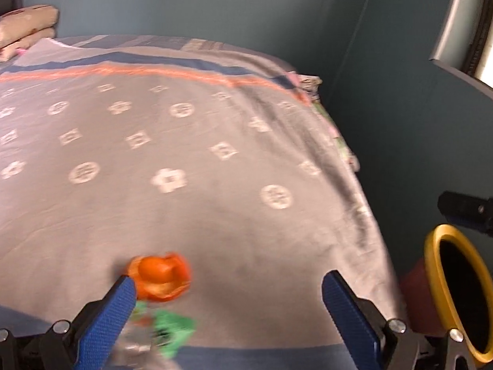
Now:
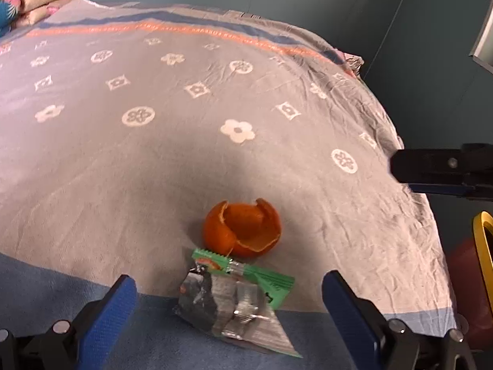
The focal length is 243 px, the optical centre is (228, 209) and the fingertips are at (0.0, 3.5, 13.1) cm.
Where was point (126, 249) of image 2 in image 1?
[69, 296]
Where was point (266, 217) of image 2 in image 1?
[175, 267]
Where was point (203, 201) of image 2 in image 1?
[129, 253]
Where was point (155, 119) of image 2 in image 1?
[97, 175]
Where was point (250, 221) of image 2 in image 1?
[160, 272]
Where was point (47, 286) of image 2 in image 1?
[16, 324]
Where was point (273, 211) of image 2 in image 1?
[181, 261]
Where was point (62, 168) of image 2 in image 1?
[22, 225]
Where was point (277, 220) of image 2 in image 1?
[185, 269]
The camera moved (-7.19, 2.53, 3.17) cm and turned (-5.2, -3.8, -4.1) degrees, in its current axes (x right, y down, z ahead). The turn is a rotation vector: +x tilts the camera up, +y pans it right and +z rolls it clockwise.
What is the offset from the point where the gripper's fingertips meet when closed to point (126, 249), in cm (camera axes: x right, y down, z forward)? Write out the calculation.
In image 1: (69, 296)
Lens distortion: too large to triangulate
Depth by eye ≈ 18.3 cm
Right of the camera ≈ -8.3 cm
Down from the camera ≈ 3.3 cm
From the fingertips = (right, down, depth) − fingertips = (-8.3, 3.3, 18.3) − (0.0, 3.5, 13.1) = (-8.3, -0.2, 5.2) cm
Between the fingers? no
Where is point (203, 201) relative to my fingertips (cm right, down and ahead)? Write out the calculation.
In image 1: (129, 253)
Lens distortion: too large to triangulate
Depth by eye ≈ 23.1 cm
Right of the camera = (x − centre x) × depth / focal length = (203 − 228) × 23.1 / 243 = -2.4 cm
Down from the camera = (y − centre y) × depth / focal length = (201 − 209) × 23.1 / 243 = -0.8 cm
From the fingertips = (right, down, depth) − fingertips = (-2.4, -0.8, 23.1) − (0.0, 3.5, 13.1) = (-2.4, -4.3, 10.0) cm
Between the fingers? no
